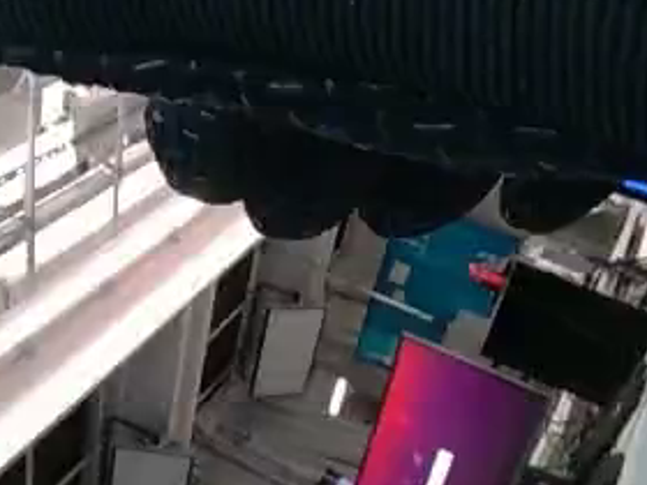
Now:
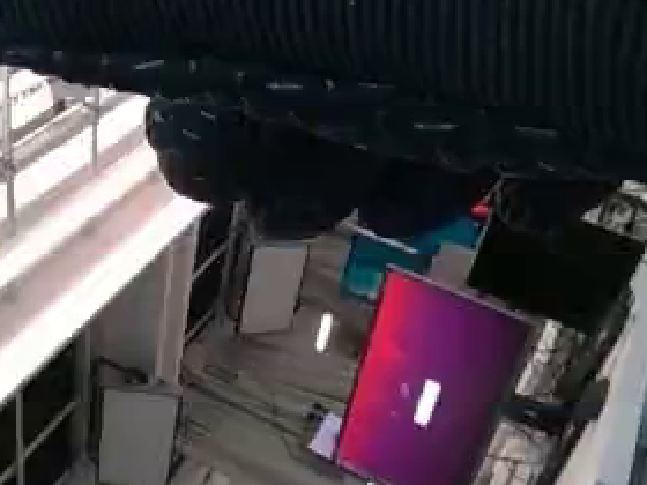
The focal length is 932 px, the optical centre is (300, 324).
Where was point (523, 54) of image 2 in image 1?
on the gripper
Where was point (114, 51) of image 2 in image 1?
on the gripper
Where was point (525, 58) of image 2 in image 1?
on the gripper
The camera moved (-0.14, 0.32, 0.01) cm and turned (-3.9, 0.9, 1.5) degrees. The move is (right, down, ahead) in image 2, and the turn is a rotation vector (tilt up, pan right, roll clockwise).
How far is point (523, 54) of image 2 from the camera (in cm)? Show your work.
Match in image 1: it moves with the camera, so can't triangulate
Depth by eye ≈ 6.9 cm
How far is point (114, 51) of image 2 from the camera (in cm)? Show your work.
Match in image 1: it moves with the camera, so can't triangulate
Depth by eye ≈ 8.2 cm
